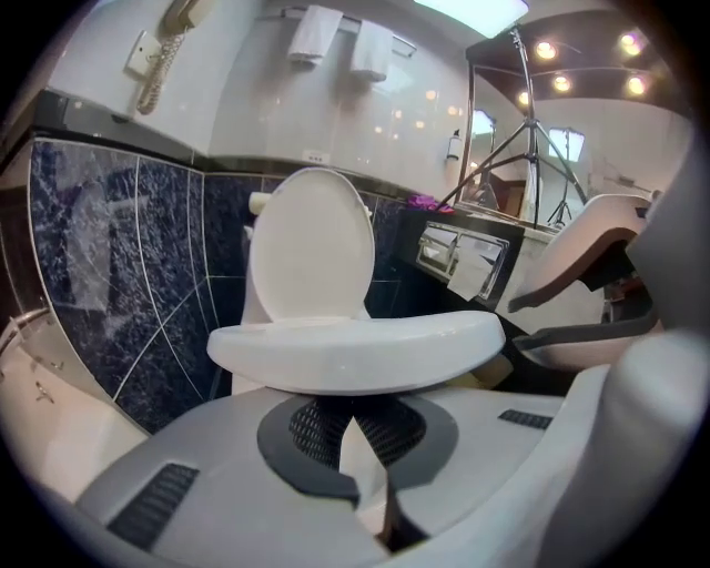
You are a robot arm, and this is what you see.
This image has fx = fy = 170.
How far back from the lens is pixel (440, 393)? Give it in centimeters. 6.6 cm.
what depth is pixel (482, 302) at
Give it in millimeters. 394 mm.
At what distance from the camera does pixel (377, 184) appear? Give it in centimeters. 64.5 cm.
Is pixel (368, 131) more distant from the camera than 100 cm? No.
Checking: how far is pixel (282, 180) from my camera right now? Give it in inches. 20.9 in.
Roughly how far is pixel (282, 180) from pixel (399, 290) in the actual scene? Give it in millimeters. 778 mm.
